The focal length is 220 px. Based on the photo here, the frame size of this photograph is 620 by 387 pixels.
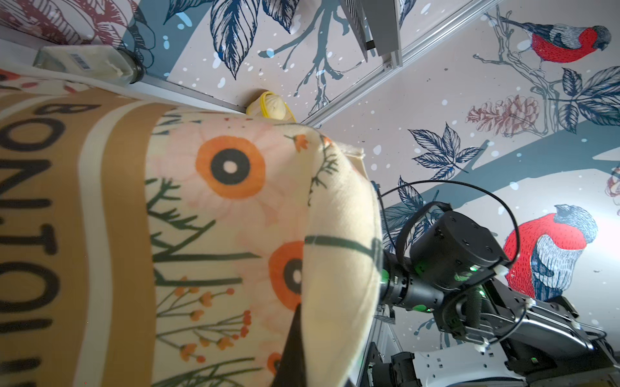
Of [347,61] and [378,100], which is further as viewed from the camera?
[378,100]

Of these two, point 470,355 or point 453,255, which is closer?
point 453,255

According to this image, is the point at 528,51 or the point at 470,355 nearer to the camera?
the point at 470,355

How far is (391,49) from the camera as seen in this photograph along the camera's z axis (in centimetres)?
38.7

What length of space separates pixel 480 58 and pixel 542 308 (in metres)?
0.675

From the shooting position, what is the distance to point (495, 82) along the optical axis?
65.5 cm

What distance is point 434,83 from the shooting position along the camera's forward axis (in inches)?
28.64

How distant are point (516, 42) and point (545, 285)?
67.7 centimetres

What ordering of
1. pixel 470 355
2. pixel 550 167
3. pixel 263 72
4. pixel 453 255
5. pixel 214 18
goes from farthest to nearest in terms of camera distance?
pixel 550 167 > pixel 263 72 > pixel 470 355 > pixel 214 18 > pixel 453 255

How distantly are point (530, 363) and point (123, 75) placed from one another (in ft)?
2.427

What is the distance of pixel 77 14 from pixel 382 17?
41.3 centimetres

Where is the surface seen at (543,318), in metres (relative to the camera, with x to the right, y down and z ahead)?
(0.316, 0.163, 0.292)

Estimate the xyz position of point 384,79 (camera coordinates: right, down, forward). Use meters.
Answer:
(0.278, -0.375, 0.796)

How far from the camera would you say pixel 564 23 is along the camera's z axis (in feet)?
1.912

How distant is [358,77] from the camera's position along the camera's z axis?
78.6 centimetres

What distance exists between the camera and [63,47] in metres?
0.248

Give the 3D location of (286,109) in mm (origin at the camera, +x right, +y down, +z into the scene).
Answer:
(-69, -234, 681)

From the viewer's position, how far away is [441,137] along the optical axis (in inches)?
28.68

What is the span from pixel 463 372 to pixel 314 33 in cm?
74.9

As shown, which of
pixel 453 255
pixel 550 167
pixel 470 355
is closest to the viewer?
pixel 453 255

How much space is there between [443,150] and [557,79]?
0.311 m

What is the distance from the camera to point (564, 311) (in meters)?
0.331

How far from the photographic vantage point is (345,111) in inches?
34.38
